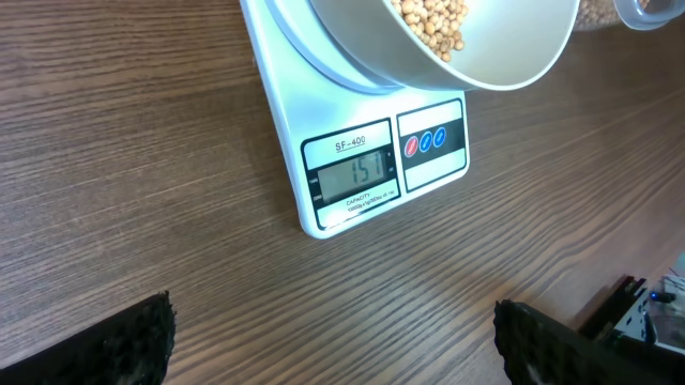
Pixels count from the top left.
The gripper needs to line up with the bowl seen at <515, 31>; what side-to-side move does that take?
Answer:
For the bowl seen at <515, 31>: 10 centimetres right.
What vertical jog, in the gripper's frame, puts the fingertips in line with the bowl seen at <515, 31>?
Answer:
Move the gripper 7 centimetres up.
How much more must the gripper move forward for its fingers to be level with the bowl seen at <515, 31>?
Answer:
About 15 centimetres.
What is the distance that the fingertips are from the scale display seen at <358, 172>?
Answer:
Roughly 13 centimetres.
